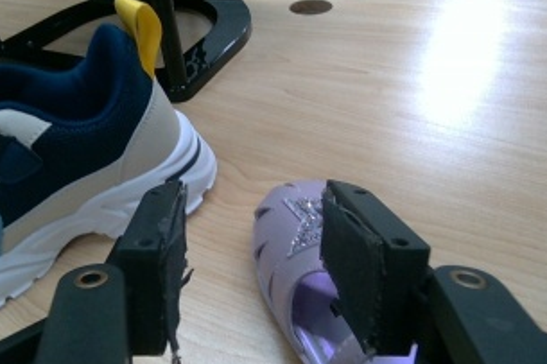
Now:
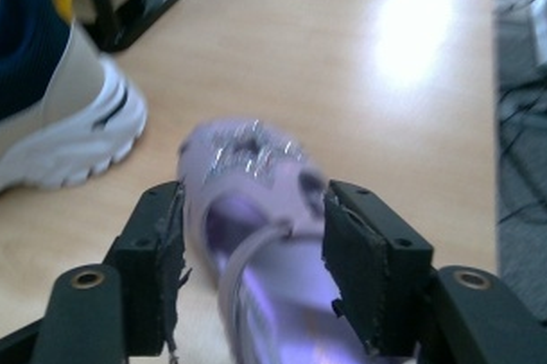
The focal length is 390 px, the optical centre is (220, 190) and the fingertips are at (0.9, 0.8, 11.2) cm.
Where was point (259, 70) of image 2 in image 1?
[327, 122]
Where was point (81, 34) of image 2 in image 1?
[162, 91]
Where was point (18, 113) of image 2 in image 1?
[99, 170]
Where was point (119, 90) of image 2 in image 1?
[192, 146]
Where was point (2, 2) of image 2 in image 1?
[90, 59]
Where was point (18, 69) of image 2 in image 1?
[104, 127]
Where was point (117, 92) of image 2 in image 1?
[190, 147]
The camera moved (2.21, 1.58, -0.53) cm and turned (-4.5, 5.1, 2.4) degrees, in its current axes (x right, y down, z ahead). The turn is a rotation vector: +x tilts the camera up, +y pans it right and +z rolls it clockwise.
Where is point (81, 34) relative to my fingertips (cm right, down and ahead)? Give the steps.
Match in image 1: (162, 91)
Lens distortion: small
With the camera's turn undone = (162, 91) rotated by (4.5, -5.1, -2.4) degrees = (119, 59)
Shift in x = 119 - 81 = 38 px
Pixels from centre = 119 - 220 = -101 px
Depth = (focal length * move right - pixels from centre * move ahead) / shift = (390 * 2.21 - (-101) * (-0.53)) / 38 = (861.9 - 53.53) / 38 = 808.37 / 38 = 21.3 cm
Right of the camera = (x - centre x) * depth / focal length = (81 - 220) * 21.3 / 390 = -7.6 cm
Down from the camera = (y - centre y) * depth / focal length = (34 - 190) * 21.3 / 390 = -8.5 cm
From the fingertips = (right, down, depth) - fingertips = (-7.6, -8.5, 21.3) - (0.9, 0.8, 11.2) = (-8.5, -9.3, 10.1) cm
Would the fingertips close on that exact spot? no
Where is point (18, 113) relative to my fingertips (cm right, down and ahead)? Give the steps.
Match in image 1: (99, 170)
Lens distortion: small
With the camera's turn undone = (99, 170) rotated by (4.5, -5.1, -2.4) degrees = (57, 144)
Shift in x = 57 - 18 = 39 px
Pixels from centre = 57 - 220 = -163 px
Depth = (focal length * move right - pixels from centre * move ahead) / shift = (390 * 2.21 - (-163) * (-0.53)) / 39 = (861.9 - 86.39) / 39 = 775.51 / 39 = 19.9 cm
Right of the camera = (x - centre x) * depth / focal length = (18 - 220) * 19.9 / 390 = -10.3 cm
Down from the camera = (y - centre y) * depth / focal length = (113 - 190) * 19.9 / 390 = -3.9 cm
From the fingertips = (right, down, depth) - fingertips = (-10.3, -3.9, 19.9) - (0.9, 0.8, 11.2) = (-11.2, -4.7, 8.7) cm
Would the fingertips close on that exact spot? no
